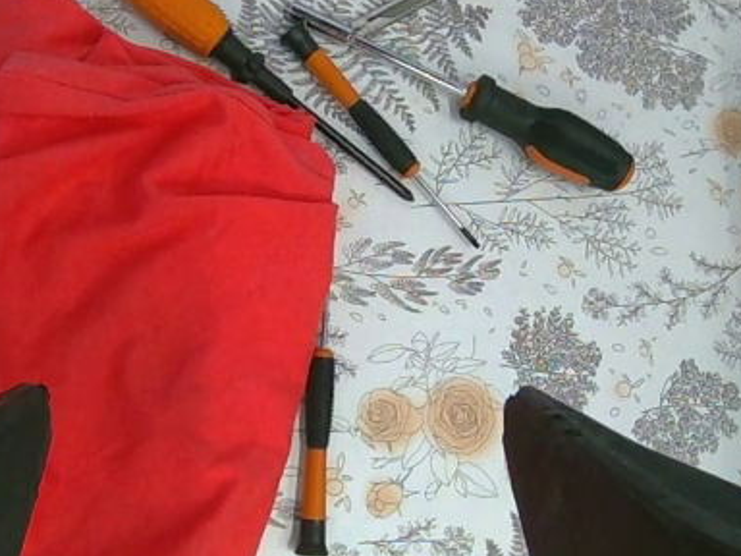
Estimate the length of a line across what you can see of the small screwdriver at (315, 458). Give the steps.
Actual size ≈ 10.3 cm
Opposite edges: (311, 554), (321, 328)
Apparent size = √((321 − 311)² + (554 − 328)²) = 226 px
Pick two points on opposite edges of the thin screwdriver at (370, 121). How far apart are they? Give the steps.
Actual size ≈ 14.3 cm
Opposite edges: (290, 30), (479, 244)
Apparent size = √((479 − 290)² + (244 − 30)²) = 286 px
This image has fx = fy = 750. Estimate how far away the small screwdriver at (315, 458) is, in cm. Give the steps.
Depth = focal length × actual size ÷ apparent size = 750 × 10.3 ÷ 226 = 34.2 cm
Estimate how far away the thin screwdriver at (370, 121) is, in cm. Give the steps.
Depth = focal length × actual size ÷ apparent size = 750 × 14.3 ÷ 286 = 37.5 cm
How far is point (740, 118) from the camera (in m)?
0.447
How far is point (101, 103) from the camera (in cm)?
30.1
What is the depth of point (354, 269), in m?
0.371
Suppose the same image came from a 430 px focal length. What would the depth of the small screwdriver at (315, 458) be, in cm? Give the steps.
Depth = focal length × actual size ÷ apparent size = 430 × 10.3 ÷ 226 = 19.6 cm
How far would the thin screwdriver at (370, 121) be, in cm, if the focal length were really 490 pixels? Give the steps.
Depth = focal length × actual size ÷ apparent size = 490 × 14.3 ÷ 286 = 24.5 cm
